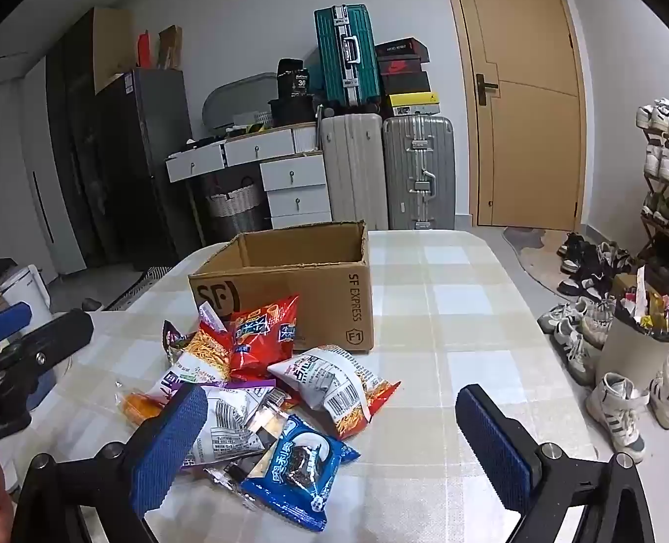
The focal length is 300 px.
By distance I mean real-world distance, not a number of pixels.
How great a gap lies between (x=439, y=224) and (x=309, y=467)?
175.3 centimetres

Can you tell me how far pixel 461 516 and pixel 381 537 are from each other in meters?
0.067

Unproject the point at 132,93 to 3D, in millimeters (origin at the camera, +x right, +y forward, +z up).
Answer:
(-1411, 1508, 1320)

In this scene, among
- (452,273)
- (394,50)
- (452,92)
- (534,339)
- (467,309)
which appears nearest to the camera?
(534,339)

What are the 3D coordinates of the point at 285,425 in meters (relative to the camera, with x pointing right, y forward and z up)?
(-0.043, 0.236, -0.133)

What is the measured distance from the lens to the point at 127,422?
28.4 cm

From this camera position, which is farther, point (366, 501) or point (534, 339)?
point (534, 339)

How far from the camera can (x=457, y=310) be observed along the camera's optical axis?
0.415m

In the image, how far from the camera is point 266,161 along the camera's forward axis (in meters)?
1.731

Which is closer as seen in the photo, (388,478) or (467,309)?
(388,478)

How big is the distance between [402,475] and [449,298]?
0.292 metres

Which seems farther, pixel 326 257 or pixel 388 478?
pixel 326 257

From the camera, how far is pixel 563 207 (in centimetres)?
216.9

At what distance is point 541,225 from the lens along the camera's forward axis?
229.2 cm

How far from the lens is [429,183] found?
5.448 feet

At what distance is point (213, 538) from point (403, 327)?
33.8 centimetres

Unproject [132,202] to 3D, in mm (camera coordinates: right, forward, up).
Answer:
(-1590, 1971, 592)

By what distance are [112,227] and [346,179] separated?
6.990 feet

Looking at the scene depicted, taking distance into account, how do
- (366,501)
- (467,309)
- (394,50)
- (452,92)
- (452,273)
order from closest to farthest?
(366,501)
(467,309)
(452,273)
(394,50)
(452,92)

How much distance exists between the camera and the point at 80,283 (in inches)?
88.72

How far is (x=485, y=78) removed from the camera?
183.0cm

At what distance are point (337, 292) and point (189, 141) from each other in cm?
207.8

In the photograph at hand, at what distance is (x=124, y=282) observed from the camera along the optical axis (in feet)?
6.842
